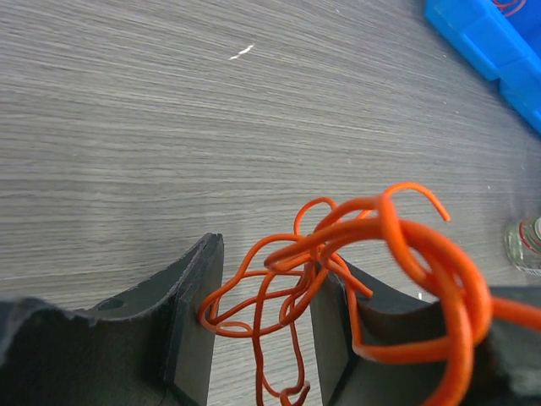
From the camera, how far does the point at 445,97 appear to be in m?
0.346

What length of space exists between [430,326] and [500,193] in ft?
1.342

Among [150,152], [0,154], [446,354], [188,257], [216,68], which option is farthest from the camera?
[216,68]

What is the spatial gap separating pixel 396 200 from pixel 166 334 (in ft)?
0.826

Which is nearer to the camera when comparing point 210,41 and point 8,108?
point 8,108

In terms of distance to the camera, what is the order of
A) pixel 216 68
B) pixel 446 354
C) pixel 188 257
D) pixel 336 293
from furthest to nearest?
1. pixel 216 68
2. pixel 188 257
3. pixel 336 293
4. pixel 446 354

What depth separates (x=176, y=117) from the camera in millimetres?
194

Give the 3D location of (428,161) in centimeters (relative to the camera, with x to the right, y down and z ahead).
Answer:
(14.9, -4.1, 31.3)

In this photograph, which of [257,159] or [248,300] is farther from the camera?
[257,159]

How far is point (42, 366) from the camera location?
35 millimetres

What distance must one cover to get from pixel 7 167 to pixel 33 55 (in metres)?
0.058

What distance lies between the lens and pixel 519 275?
0.367 m

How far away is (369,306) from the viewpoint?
0.072m

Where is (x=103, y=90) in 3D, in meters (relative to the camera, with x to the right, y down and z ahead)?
(-0.090, -0.061, 0.176)

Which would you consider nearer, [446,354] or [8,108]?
[446,354]

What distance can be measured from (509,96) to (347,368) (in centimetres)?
45.5

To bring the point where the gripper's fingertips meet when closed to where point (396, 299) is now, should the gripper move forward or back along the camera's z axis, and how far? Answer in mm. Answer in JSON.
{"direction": "back", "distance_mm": 71}

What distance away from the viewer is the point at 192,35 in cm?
20.7

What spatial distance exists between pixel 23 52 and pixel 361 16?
261 millimetres

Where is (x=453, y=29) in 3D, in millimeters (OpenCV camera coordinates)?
(186, -179, 335)

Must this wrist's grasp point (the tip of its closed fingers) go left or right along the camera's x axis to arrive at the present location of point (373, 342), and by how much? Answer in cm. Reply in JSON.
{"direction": "right", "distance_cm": 2.1}

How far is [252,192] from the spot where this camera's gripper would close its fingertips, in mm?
68

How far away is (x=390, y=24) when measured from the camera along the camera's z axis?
317 mm

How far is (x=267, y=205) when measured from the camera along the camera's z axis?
216mm

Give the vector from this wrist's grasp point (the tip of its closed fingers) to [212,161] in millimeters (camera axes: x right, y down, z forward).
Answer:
(-32, -45, 52)

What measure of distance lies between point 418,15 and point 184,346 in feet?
1.291

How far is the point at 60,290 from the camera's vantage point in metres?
0.153
